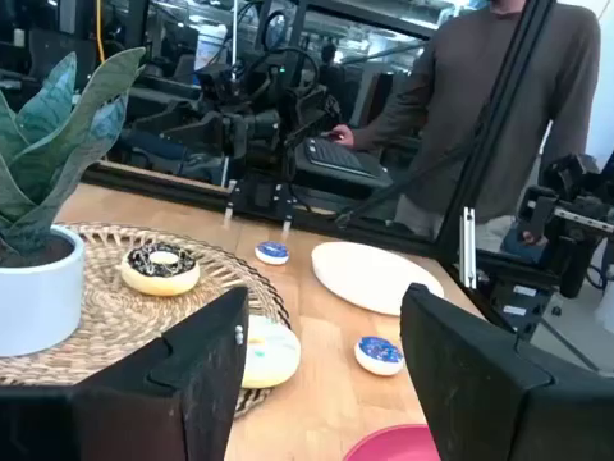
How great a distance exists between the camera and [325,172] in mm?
1044

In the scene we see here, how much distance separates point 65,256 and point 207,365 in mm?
326

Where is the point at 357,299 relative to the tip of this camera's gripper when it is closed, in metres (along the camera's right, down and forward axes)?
(0.059, 0.068, 0.428)

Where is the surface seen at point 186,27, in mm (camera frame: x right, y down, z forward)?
(-404, -675, 1360)

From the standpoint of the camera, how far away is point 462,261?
0.74 m

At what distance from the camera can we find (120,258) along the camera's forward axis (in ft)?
1.62

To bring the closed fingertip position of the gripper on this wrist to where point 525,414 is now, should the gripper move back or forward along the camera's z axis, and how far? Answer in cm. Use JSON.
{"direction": "back", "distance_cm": 4.9}

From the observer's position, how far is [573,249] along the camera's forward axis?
815 mm

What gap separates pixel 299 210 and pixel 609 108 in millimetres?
3005

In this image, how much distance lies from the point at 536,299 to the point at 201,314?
2.893ft

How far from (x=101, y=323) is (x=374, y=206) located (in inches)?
21.03

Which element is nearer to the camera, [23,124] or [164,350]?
[164,350]

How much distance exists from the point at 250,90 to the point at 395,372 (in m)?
0.44

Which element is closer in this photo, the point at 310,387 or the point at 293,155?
the point at 310,387

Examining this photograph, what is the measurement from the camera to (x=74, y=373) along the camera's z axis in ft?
1.01

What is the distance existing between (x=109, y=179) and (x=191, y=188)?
150 mm

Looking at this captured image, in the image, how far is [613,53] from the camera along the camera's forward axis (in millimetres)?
2795

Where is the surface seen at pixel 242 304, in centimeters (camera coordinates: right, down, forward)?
(-1.4, 1.6, 9.1)

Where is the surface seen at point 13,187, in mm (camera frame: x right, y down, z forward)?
(-195, -28, 264)

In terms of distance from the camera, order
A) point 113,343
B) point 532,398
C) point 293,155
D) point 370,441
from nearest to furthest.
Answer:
1. point 532,398
2. point 370,441
3. point 113,343
4. point 293,155

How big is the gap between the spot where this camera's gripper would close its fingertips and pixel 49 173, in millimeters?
256

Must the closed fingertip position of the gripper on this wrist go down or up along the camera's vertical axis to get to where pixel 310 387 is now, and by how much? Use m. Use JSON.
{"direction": "down", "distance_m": 0.121}

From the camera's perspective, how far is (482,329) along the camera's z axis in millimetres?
80

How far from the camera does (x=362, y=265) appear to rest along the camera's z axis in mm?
646

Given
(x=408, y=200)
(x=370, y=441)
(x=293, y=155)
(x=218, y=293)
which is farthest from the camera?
(x=408, y=200)

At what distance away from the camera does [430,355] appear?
8.9 cm

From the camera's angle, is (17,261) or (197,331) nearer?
(197,331)
